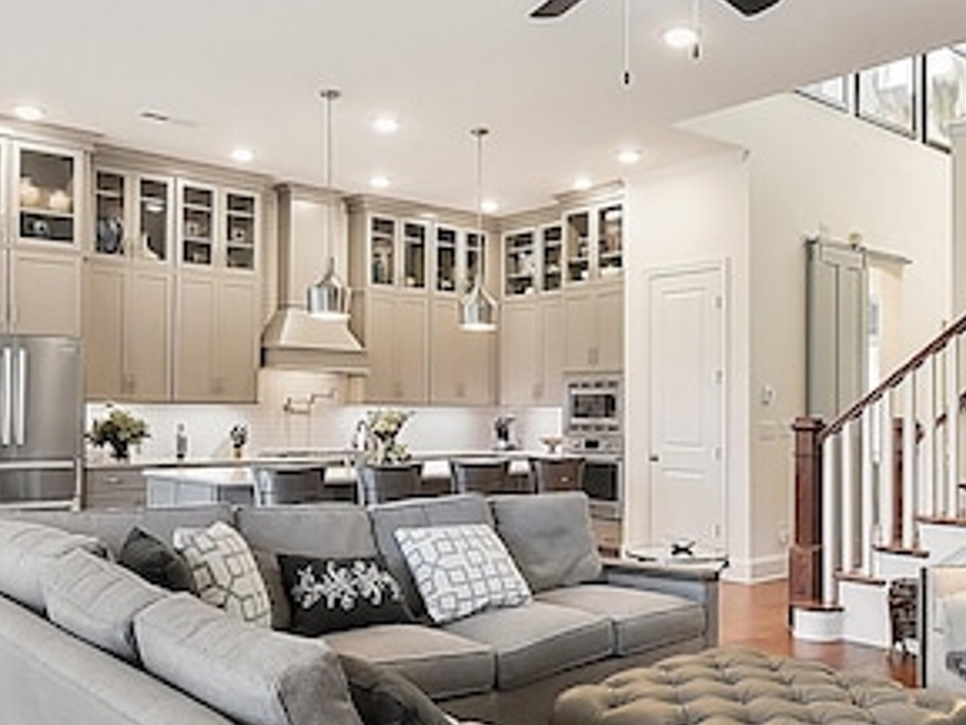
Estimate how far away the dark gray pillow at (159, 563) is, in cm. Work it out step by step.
Edges: (119, 547), (193, 591)
Physical span ~ 24.1 cm
Apparent span = sqrt((193 - 119)**2 + (591 - 547)**2) = 86 px
Focal length ~ 1010 px
Depth = focal length * physical span / apparent span = 1010 * 24.1 / 86 = 283.0 cm
